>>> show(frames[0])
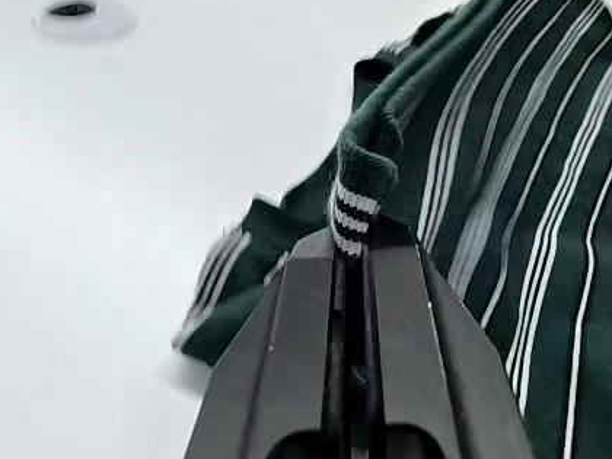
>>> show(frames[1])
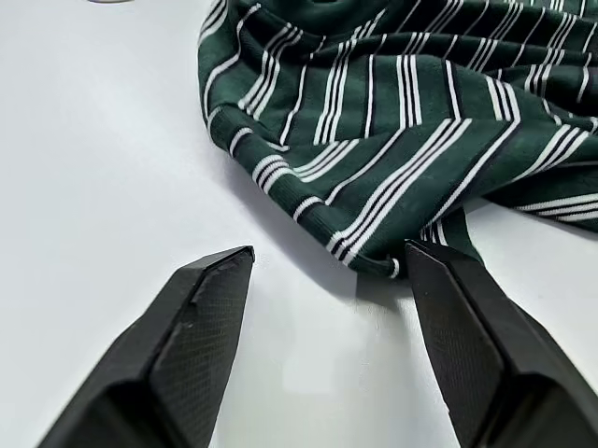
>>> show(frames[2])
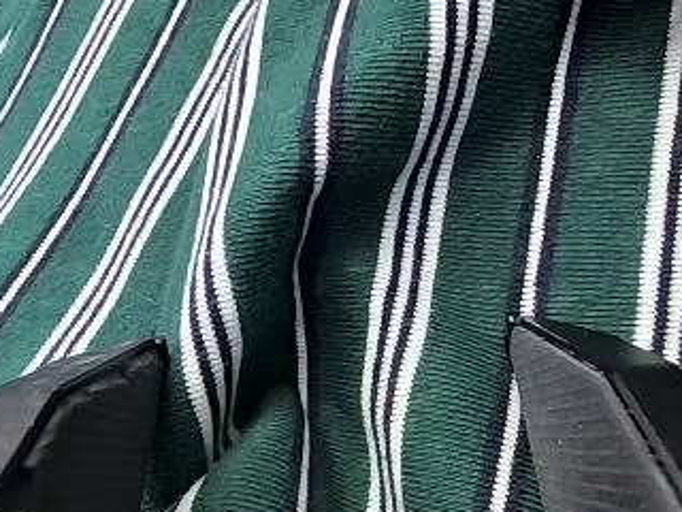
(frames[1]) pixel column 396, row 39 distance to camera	6 inches
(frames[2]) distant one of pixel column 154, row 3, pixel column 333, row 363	Pixel column 154, row 3
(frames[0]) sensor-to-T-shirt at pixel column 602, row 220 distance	8 inches
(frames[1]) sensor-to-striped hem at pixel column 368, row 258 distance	4 inches
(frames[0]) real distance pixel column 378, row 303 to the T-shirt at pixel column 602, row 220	8 inches
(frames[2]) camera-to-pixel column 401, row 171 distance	4 inches
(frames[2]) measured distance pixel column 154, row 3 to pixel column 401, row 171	3 inches
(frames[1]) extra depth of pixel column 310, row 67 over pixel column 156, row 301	4 inches
